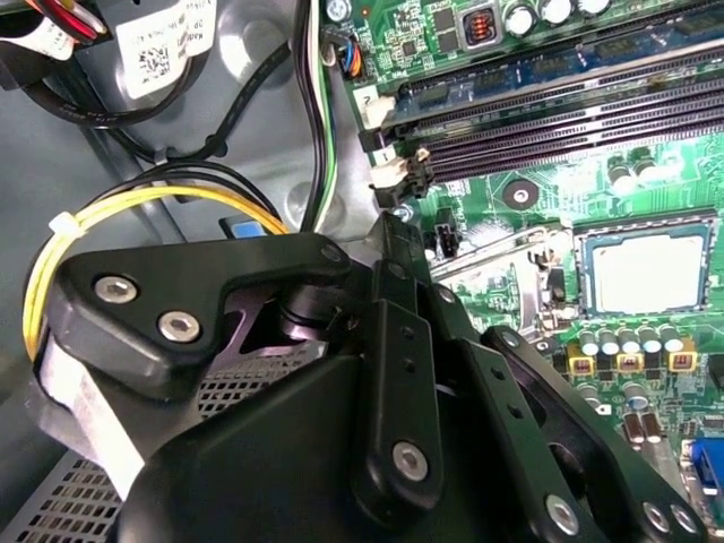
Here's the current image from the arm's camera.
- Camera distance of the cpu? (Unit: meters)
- about 0.156 metres
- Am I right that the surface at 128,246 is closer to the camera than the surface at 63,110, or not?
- no
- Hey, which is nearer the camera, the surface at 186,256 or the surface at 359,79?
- the surface at 186,256
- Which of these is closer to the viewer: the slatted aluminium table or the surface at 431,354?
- No slatted aluminium table in view, so I can't say.
